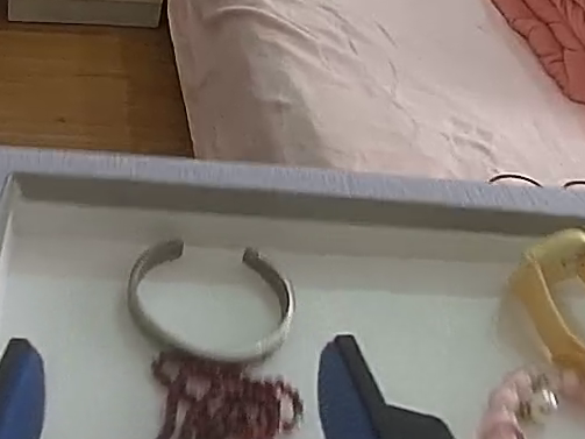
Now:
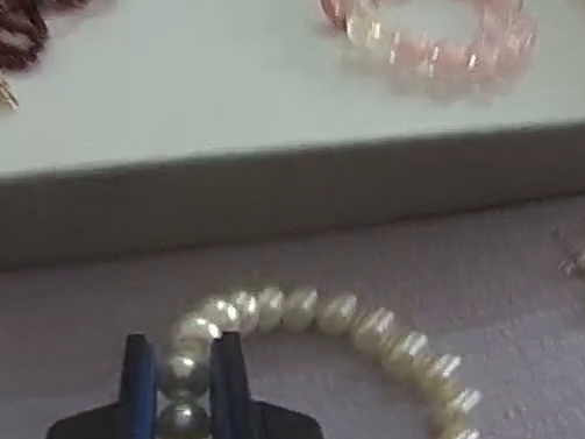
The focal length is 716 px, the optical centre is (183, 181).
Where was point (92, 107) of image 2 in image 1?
out of view
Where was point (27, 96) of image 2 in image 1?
out of view
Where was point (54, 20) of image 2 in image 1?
out of view
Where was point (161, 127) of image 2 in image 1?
out of view
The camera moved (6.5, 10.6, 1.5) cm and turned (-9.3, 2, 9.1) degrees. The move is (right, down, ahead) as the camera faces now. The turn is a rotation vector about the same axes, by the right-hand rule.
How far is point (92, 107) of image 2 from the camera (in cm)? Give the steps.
Same point in image 1: out of view, so can't triangulate
Depth ≈ 20.7 cm
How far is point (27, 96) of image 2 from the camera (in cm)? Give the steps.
Same point in image 1: out of view, so can't triangulate
Depth ≈ 20.9 cm
